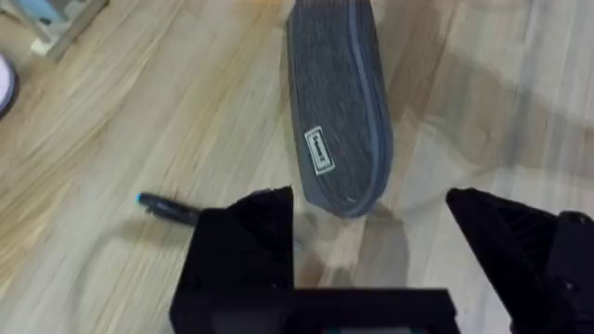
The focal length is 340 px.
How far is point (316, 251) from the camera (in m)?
0.30
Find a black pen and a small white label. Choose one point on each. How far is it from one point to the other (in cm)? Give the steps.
Black pen: at (168, 209), depth ≈ 28.4 cm
Small white label: at (314, 137), depth ≈ 28.7 cm
Offset across the image ≈ 13.7 cm
Depth offset = 28.7 - 28.4 = 0.3 cm
Straight-line distance = √(offset across the image² + depth offset²) = √(13.7² + 0.3²) = 13.7 cm
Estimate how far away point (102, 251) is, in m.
0.28
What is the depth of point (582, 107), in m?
0.39
